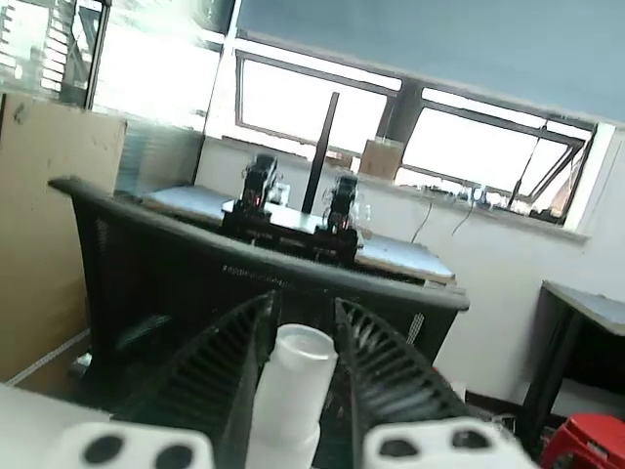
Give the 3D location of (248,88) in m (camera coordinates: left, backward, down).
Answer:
(0.367, -2.226, -0.740)

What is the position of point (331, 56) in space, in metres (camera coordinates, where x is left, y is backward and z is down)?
(-0.048, -2.060, -0.835)

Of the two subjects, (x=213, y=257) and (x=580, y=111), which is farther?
(x=580, y=111)

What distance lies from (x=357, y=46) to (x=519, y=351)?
66.27 inches

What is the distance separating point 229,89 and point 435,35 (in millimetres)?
1016

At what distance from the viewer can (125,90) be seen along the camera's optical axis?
4.893 ft

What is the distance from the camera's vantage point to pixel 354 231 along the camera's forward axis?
1134 mm

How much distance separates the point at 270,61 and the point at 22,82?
1285 mm

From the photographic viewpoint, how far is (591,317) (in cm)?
178.6

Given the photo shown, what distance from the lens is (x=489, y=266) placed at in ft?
7.062

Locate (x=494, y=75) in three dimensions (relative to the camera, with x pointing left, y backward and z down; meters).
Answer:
(-0.790, -2.016, -0.727)

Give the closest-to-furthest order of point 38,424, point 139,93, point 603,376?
point 38,424
point 139,93
point 603,376

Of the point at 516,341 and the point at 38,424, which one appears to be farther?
the point at 516,341

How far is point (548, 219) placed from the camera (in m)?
2.178

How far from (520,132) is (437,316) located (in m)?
1.980

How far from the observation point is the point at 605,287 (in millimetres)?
2147

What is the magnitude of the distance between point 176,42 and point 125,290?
142.3cm

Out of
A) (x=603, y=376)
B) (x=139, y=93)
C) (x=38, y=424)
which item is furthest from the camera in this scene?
(x=603, y=376)

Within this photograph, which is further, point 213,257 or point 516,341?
point 516,341

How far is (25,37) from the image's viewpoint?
1072mm

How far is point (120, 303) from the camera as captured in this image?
61.5cm

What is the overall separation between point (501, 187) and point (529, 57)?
60.5 centimetres

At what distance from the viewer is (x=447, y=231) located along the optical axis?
213.1cm
